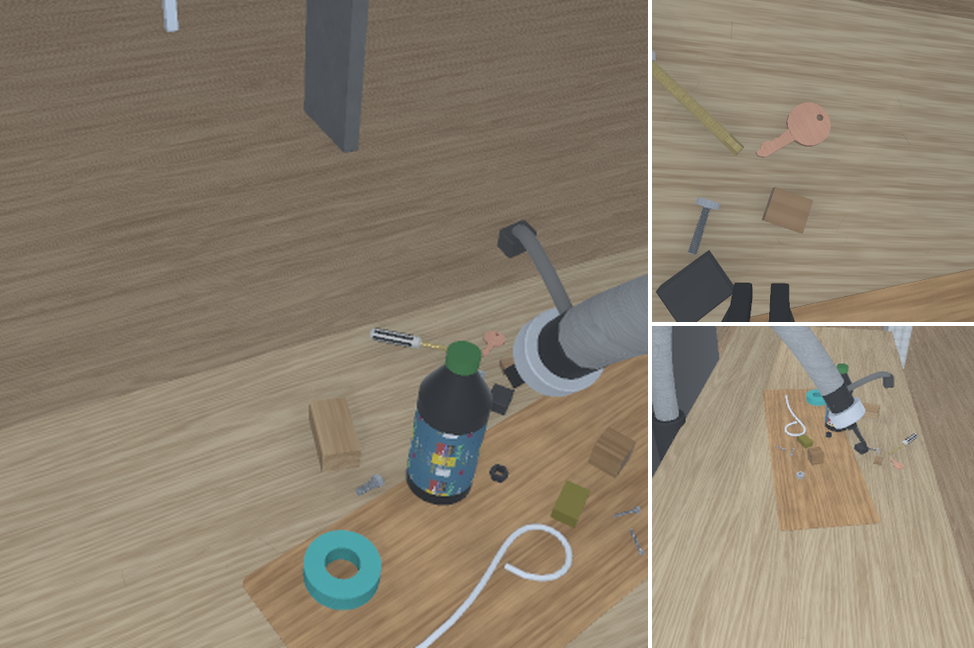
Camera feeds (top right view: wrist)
(1) For the key seen at (800, 129), what's the left/right correction for the gripper?
Solution: right by 1.8cm
(2) Tell me how the hand must move, in its own frame, to be at the bolt seen at (701, 223).
Solution: left by 3.3cm; up by 1.1cm; forward by 3.2cm
(3) What's the left-right separation from the fingertips to the block seen at (696, 289)?
Solution: left by 3.2cm
(4) What's the tool-frame vertical offset between the gripper's line and the key seen at (800, 129)?
Solution: up by 4.8cm
